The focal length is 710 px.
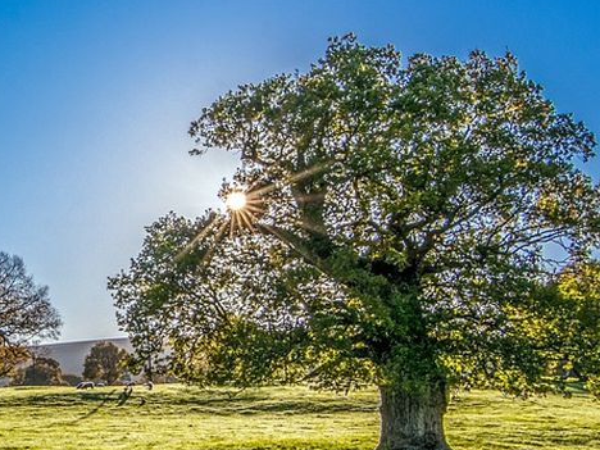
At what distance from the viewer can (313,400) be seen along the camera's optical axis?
49524 mm

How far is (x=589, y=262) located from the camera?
29432 mm

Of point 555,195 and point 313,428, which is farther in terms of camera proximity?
point 313,428

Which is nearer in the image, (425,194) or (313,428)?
(425,194)

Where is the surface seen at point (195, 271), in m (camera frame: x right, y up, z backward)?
(-4.04, -1.77, -26.82)

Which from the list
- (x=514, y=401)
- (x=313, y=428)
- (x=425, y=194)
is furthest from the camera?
(x=514, y=401)

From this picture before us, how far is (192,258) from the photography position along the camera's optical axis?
1045 inches

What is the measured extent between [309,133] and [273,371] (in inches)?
346

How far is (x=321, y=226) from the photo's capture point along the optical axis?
27327 millimetres

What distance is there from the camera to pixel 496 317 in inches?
1069

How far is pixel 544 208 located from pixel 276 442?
14757mm

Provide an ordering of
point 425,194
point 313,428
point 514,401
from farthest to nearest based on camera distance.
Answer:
1. point 514,401
2. point 313,428
3. point 425,194

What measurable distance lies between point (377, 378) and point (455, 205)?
22.1 feet

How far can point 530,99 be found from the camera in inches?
1116

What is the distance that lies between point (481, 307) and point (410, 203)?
474cm

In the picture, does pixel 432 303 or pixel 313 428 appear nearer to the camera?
pixel 432 303

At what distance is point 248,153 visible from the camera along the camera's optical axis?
27616 mm

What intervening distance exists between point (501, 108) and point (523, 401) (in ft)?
91.8

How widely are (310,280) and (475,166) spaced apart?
6.85 meters

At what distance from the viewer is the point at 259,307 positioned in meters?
27.6

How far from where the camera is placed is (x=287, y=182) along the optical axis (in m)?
26.9

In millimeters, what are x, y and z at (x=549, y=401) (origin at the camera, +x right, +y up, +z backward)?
(16073, -11805, -52751)

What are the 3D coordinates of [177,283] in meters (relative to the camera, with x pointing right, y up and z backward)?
(-4.69, -2.25, -26.62)
